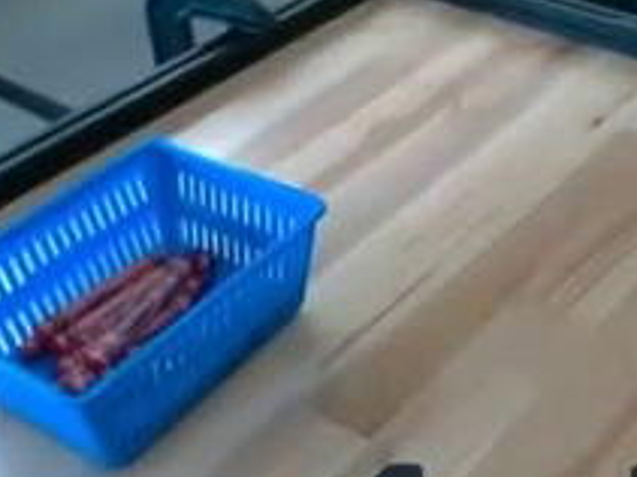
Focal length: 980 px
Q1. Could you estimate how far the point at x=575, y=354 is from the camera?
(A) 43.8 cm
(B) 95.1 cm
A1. A

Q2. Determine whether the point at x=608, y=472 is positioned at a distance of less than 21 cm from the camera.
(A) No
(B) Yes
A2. A

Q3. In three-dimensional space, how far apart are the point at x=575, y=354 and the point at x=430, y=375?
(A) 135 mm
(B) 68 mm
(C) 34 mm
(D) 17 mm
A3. B

